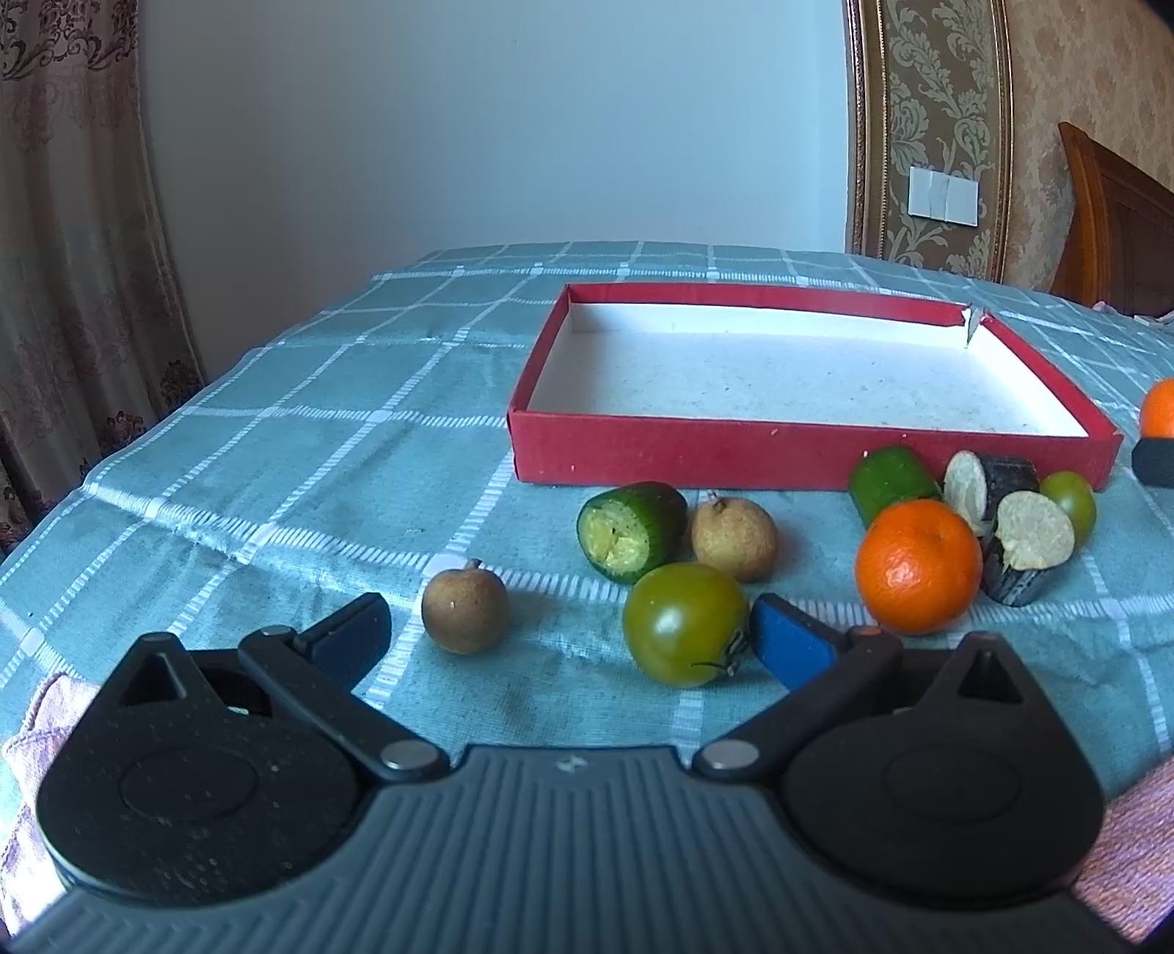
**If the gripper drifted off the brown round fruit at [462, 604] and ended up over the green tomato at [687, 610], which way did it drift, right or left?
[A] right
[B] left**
A

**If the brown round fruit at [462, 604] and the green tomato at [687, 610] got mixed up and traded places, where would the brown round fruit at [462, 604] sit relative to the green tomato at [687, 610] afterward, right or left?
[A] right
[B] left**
A

